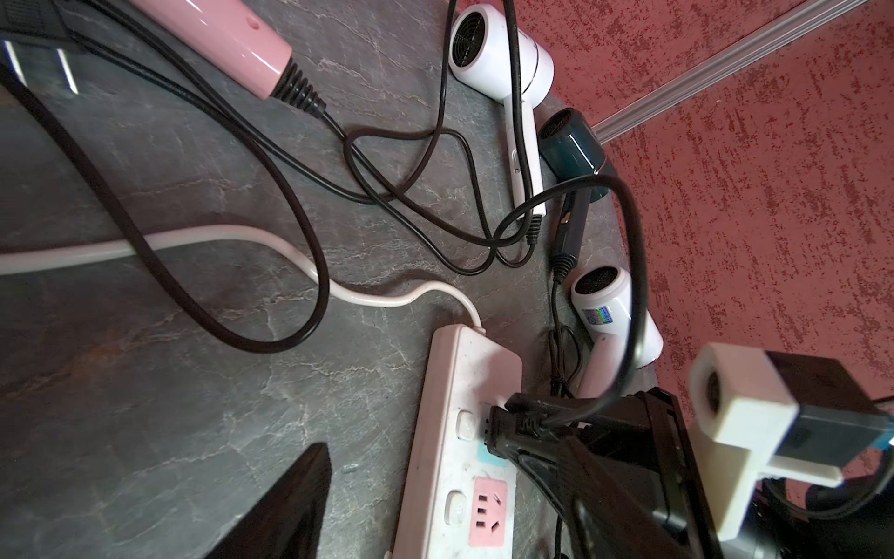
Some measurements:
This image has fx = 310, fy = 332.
Question: I need to line up with the smooth pink plastic blow dryer. How far sideways (centimeters)? Roughly is fine. Don't use digits.
Answer: Eleven centimetres left.

Question: In the picture from the camera on the wrist, what's the up/down difference between the smooth pink plastic blow dryer and the gripper's direction line (centimeters)? Roughly is fine. Don't use digits.
Answer: Twelve centimetres up.

